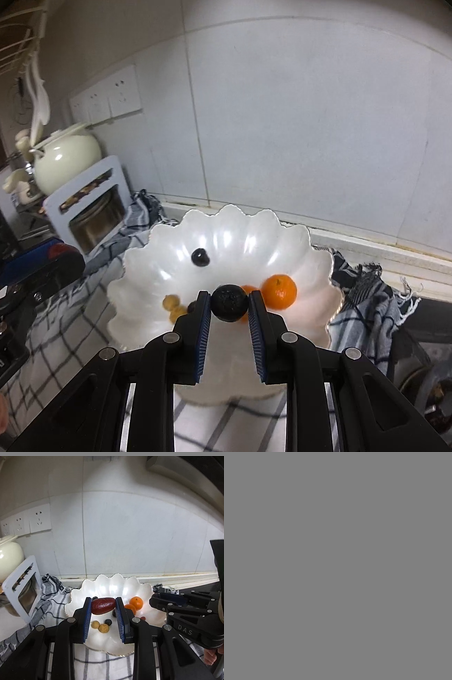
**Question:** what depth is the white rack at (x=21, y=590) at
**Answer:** Approximately 8.4 in

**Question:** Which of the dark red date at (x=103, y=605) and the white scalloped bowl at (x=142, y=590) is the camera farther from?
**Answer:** The white scalloped bowl

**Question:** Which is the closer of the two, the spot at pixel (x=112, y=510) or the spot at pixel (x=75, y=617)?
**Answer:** The spot at pixel (x=75, y=617)

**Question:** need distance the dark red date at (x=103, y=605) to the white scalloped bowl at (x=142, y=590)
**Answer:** Approximately 10.9 in

